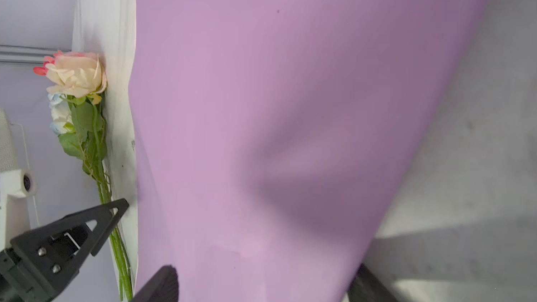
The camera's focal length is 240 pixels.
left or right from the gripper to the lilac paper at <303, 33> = right
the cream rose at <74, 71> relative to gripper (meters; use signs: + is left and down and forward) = [0.252, -0.015, 0.278]
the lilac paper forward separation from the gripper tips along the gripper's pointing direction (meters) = 0.031
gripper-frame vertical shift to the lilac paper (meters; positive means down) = -0.080
